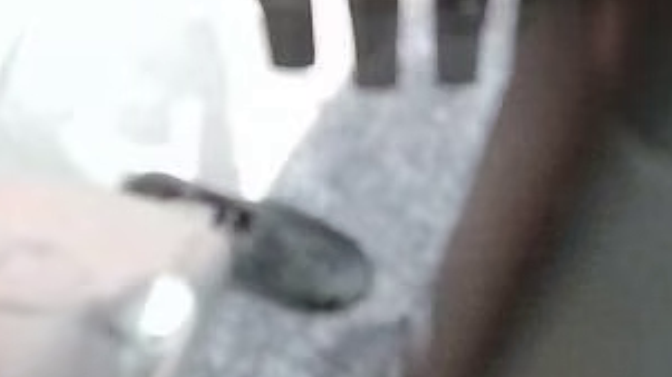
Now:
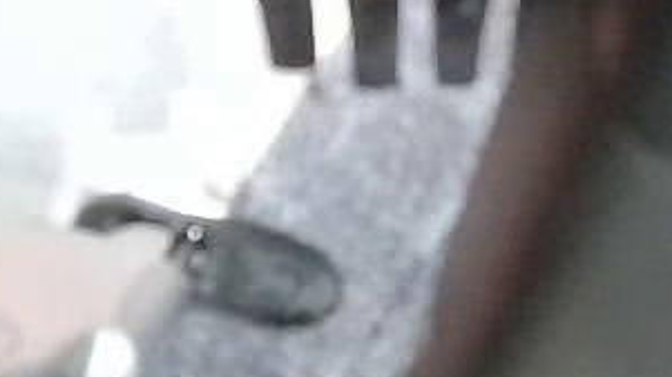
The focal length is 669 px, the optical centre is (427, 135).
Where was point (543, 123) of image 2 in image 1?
on the gripper
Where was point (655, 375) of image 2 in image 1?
on the gripper
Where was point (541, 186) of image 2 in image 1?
on the gripper
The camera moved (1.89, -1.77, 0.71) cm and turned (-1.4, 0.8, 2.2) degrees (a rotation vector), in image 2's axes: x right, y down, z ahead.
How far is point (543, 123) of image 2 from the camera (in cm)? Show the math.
Match in image 1: it moves with the camera, so can't triangulate
Estimated depth ≈ 6.0 cm
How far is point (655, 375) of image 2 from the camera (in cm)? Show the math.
Match in image 1: it moves with the camera, so can't triangulate
Estimated depth ≈ 6.3 cm
